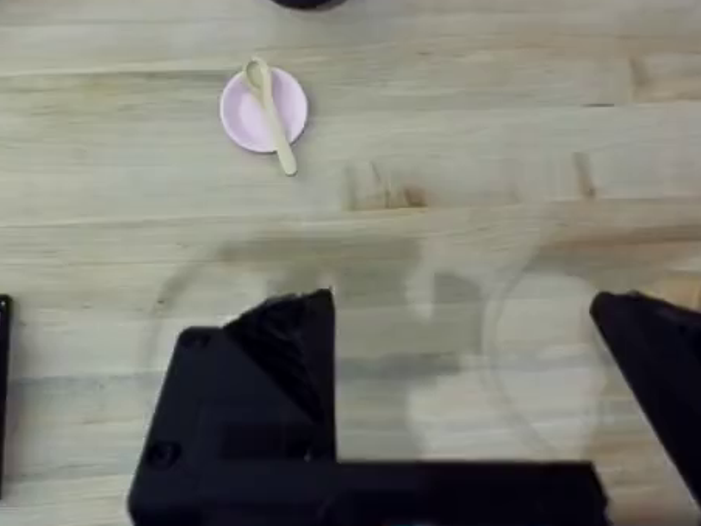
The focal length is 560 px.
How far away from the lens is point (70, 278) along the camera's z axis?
1.656 ft

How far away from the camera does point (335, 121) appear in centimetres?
52.8

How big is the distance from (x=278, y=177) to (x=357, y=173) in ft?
0.242

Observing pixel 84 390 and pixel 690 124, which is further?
pixel 690 124

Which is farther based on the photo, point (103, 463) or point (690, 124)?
point (690, 124)

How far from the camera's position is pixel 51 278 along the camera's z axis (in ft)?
1.652

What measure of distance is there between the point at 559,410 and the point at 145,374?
386 millimetres

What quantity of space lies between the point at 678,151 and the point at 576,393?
254 mm

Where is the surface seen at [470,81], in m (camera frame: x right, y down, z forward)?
(0.114, -0.172, 0.539)

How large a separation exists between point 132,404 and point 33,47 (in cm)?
33.7

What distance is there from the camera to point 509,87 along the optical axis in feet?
1.778

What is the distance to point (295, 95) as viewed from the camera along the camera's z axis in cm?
51.4

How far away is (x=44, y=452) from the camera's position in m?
0.498

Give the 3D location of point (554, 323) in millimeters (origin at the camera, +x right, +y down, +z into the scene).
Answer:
(193, 57, 540)

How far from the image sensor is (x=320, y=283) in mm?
522

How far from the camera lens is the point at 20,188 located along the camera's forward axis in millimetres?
503

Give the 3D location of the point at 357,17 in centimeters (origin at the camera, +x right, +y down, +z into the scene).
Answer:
(0.6, -23.0, 53.2)

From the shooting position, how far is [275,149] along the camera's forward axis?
51.0cm

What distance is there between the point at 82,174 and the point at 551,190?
436mm

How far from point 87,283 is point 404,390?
1.002ft

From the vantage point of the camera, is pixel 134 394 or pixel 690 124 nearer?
pixel 134 394
